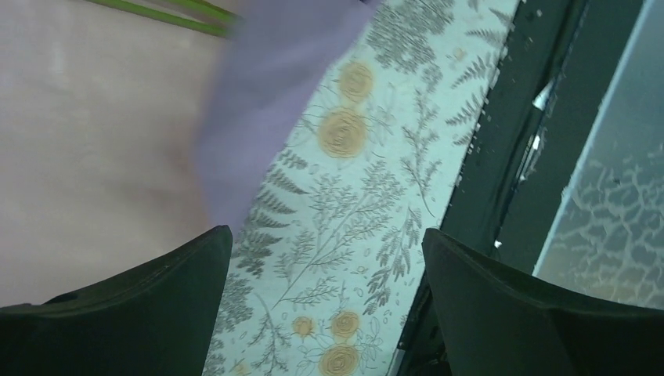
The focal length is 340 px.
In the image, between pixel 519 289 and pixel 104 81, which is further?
pixel 104 81

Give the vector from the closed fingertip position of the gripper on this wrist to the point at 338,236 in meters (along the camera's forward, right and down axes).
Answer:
(0.140, 0.006, 0.020)

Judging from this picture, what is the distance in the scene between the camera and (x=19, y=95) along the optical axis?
0.706ft

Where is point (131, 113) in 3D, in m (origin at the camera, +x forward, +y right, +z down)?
(0.232, -0.140, -0.054)

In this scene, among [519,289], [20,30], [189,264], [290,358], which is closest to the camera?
[519,289]

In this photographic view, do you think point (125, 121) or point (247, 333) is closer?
point (125, 121)

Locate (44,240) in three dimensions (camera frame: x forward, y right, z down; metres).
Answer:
(0.238, -0.208, 0.035)

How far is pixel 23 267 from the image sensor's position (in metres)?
0.24

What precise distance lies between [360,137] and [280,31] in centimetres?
9.8

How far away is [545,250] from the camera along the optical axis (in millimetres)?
340

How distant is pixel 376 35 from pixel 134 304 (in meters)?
0.24

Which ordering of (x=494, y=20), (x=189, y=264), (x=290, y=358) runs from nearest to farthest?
(x=189, y=264) → (x=494, y=20) → (x=290, y=358)

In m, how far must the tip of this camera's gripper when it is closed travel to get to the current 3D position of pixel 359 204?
0.14

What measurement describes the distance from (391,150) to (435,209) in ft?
0.23

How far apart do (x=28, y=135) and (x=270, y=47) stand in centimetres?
17.2

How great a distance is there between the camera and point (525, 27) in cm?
28.1

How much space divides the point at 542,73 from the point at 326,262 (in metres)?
0.25

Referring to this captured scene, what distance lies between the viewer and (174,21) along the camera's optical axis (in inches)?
8.84

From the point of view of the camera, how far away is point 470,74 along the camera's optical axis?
0.921ft

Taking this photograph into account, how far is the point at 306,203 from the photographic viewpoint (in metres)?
0.28

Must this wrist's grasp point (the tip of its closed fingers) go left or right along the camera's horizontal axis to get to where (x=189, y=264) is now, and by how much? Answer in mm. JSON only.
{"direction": "left", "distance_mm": 43}

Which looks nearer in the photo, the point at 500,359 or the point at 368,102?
the point at 500,359

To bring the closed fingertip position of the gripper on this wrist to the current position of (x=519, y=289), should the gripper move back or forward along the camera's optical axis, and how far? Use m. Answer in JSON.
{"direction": "back", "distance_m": 0.067}

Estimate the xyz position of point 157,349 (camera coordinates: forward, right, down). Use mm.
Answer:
(87, -46, 41)

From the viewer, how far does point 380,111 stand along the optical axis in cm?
27.2

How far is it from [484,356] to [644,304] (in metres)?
0.45

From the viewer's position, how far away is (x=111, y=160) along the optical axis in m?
0.24
